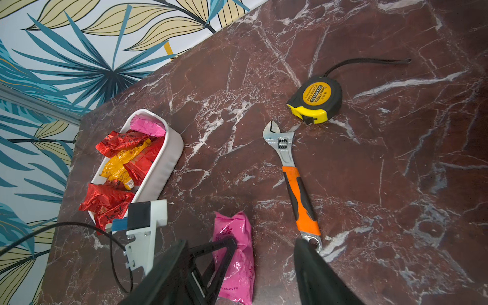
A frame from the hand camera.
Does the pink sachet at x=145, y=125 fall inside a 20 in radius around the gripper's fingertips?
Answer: Yes.
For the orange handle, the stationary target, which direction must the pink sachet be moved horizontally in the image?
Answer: right
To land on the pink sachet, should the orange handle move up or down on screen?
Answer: up
